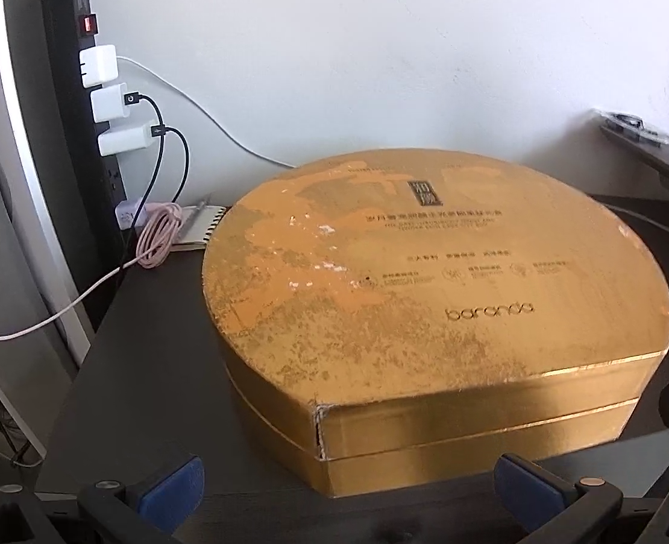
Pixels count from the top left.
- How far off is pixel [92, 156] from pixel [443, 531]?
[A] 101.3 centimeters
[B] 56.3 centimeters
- [B] 56.3 centimeters
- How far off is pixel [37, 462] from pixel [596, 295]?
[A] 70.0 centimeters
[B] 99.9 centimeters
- [B] 99.9 centimeters
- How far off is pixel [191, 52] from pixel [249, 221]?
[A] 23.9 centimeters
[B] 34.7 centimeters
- [B] 34.7 centimeters
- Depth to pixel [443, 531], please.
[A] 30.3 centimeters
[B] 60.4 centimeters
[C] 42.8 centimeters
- [A] 30.3 centimeters
